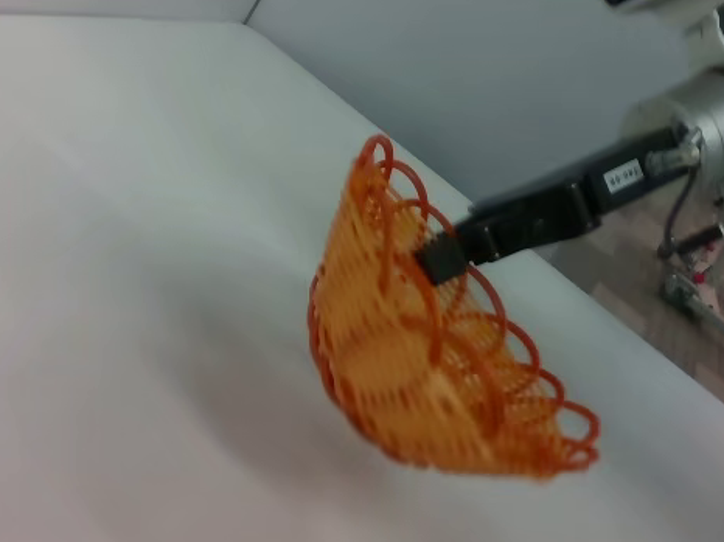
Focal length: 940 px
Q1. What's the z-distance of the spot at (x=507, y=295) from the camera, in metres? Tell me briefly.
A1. 0.722 m or so.

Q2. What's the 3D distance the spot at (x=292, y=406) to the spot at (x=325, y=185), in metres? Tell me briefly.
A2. Somewhere around 0.271 m.

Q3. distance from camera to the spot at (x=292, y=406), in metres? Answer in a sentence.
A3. I'd say 0.442 m.

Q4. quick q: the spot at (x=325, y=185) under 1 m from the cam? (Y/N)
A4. Y

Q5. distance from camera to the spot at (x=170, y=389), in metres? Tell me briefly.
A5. Approximately 0.398 m.

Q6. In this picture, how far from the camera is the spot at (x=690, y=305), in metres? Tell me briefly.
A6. Around 3.353 m.

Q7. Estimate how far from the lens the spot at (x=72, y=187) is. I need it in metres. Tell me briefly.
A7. 0.478 m, roughly.

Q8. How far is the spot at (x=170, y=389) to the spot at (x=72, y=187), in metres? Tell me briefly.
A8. About 0.139 m, straight-line.

